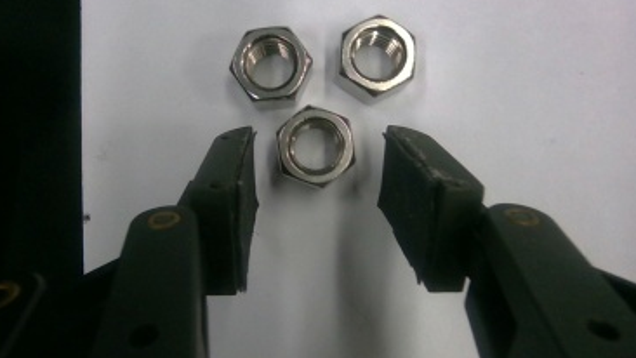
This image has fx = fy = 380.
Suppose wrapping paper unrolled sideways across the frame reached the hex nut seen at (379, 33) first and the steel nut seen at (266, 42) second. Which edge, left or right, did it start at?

right

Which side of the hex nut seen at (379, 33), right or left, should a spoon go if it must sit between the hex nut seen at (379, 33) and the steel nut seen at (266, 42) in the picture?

left

